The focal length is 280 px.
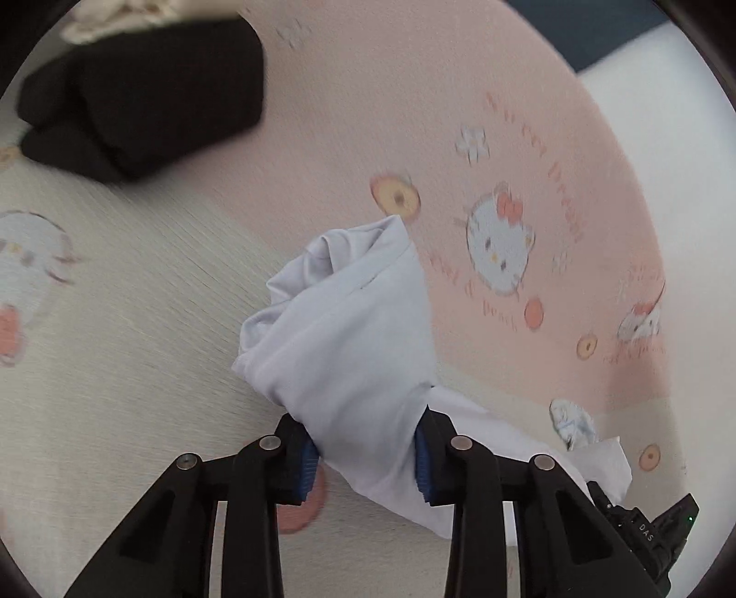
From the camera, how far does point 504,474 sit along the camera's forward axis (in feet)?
0.206

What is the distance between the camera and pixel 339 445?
0.092 metres

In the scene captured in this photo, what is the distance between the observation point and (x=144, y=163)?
0.498 ft

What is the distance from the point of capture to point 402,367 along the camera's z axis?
0.324ft

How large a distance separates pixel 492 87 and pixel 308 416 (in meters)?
0.455

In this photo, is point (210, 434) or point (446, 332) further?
point (446, 332)

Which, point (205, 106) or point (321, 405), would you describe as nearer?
point (321, 405)

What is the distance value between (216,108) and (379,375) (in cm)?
24.9

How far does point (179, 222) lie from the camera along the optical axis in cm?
18.4

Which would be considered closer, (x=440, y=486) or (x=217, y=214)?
(x=440, y=486)

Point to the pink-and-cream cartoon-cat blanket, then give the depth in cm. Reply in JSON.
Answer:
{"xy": [460, 115], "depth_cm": 31.5}

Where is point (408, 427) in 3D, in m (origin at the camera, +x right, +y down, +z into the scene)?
(0.016, 0.040, 0.093)

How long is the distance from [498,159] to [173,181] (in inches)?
16.36

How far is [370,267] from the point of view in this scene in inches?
4.10

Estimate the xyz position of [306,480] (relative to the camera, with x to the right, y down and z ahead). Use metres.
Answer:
(-0.016, 0.048, 0.069)

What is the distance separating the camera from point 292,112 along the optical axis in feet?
1.042

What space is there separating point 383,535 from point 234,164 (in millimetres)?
369

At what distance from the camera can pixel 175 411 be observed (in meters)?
0.124
